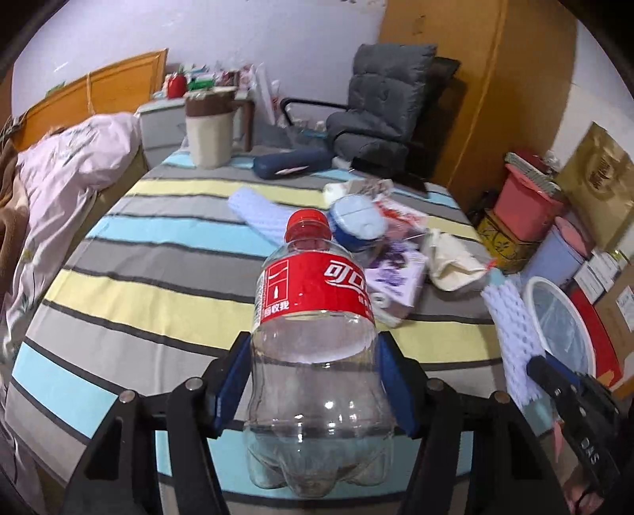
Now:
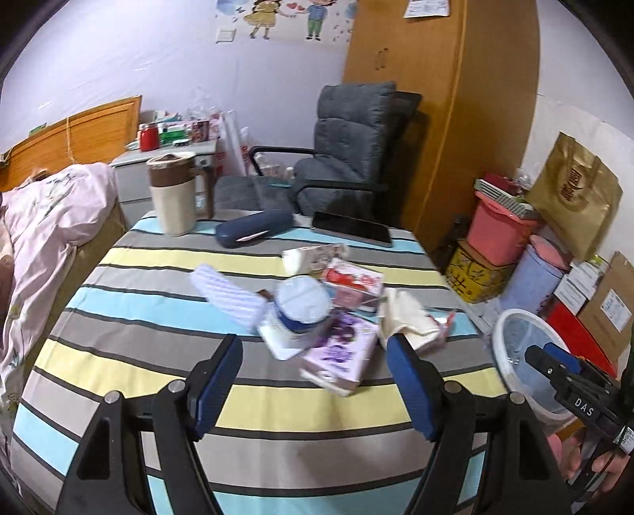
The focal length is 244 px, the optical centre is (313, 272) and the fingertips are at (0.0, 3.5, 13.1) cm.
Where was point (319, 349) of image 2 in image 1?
[373, 270]
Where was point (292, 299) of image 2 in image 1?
[349, 214]
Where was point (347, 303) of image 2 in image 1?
[393, 235]
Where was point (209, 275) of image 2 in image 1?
[250, 197]
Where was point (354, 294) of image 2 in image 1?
[400, 228]
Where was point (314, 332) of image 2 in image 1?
[367, 253]
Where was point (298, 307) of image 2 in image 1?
[355, 222]
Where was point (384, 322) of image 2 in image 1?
[434, 254]
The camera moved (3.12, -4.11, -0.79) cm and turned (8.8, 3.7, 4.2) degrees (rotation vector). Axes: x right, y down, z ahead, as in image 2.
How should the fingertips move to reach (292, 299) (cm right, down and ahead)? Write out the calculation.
In image 1: (349, 214)
Lens distortion: small
Corrected for the turn = (349, 214) rotated by (-8.8, -3.7, -4.2) degrees = (329, 251)
Parallax in y = 251 - 299 = -48 px
Pixels from centre = 251 - 272 = -21 px
Depth = (focal length * move down - pixels from centre * move ahead) / parallax = (244 * (-4.11) - (-21) * (-0.79)) / (-48) = (-1002.84 - 16.59) / (-48) = -1019.43 / (-48) = 21.2 cm
Right of the camera = (x - centre x) * depth / focal length = (292 - 313) * 21.2 / 244 = -1.8 cm
Down from the camera = (y - centre y) * depth / focal length = (299 - 272) * 21.2 / 244 = 2.3 cm
From the fingertips = (right, down, depth) - fingertips = (-1.8, 2.3, 21.2) - (0.0, 3.5, 13.1) = (-1.8, -1.2, 8.1) cm
Between the fingers? no
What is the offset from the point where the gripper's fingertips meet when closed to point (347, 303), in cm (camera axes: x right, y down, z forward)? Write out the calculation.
In image 1: (393, 235)
Lens distortion: small
Corrected for the turn = (393, 235) rotated by (-8.8, -3.7, -4.2) degrees = (374, 268)
Parallax in y = 268 - 303 = -35 px
Pixels from centre = 268 - 272 = -4 px
Depth = (focal length * move down - pixels from centre * move ahead) / parallax = (244 * (-4.11) - (-4) * (-0.79)) / (-35) = (-1002.84 - 3.16) / (-35) = -1006 / (-35) = 28.7 cm
Right of the camera = (x - centre x) * depth / focal length = (347 - 313) * 28.7 / 244 = 4.0 cm
Down from the camera = (y - centre y) * depth / focal length = (303 - 272) * 28.7 / 244 = 3.6 cm
From the fingertips = (right, down, depth) - fingertips = (4.0, 3.6, 28.7) - (0.0, 3.5, 13.1) = (4.0, 0.1, 15.6) cm
Between the fingers? no
